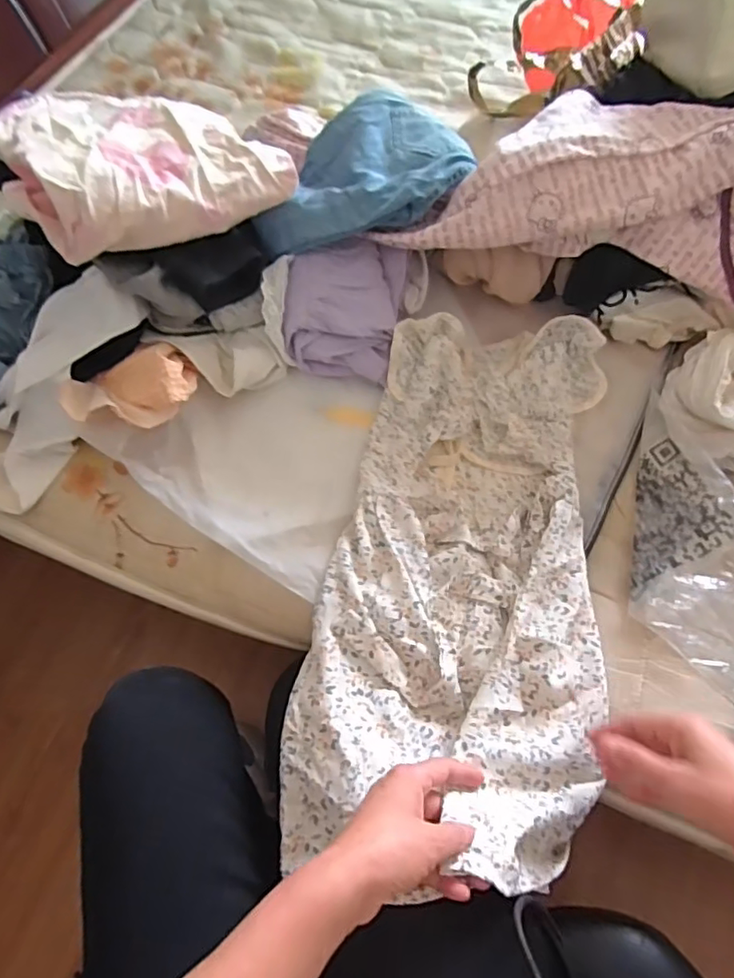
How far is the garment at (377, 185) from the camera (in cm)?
66.4
